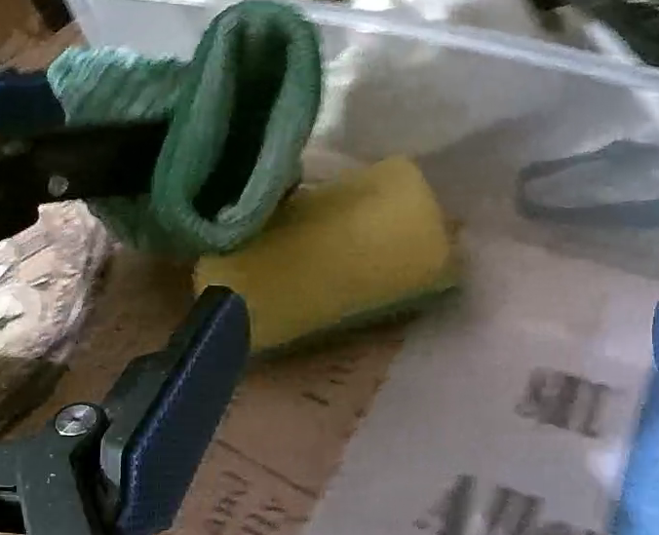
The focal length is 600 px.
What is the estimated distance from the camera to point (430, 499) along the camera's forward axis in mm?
134

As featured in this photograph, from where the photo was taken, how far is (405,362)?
0.514ft

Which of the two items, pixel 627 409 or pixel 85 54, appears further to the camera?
pixel 85 54

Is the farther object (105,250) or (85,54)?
(105,250)

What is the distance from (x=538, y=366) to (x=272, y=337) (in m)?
0.067

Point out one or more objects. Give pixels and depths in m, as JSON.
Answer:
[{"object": "yellow sponge", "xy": [338, 248], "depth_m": 0.143}]

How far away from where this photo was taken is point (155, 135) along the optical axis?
0.140 metres

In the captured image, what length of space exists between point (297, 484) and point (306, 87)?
0.094 m

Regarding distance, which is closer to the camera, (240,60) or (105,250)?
(240,60)

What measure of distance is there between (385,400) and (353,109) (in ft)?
0.255

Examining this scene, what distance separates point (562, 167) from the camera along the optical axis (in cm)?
13.5

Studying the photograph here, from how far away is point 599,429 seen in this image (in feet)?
0.435

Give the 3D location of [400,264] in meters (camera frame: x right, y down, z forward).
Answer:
(0.017, -0.001, 0.142)

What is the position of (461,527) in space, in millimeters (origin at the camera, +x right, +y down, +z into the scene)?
(27, 61, 128)

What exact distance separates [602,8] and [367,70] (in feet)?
0.213

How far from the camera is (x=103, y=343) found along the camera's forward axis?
0.183m

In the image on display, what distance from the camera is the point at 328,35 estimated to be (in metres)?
0.137

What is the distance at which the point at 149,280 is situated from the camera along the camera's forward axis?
0.641 feet
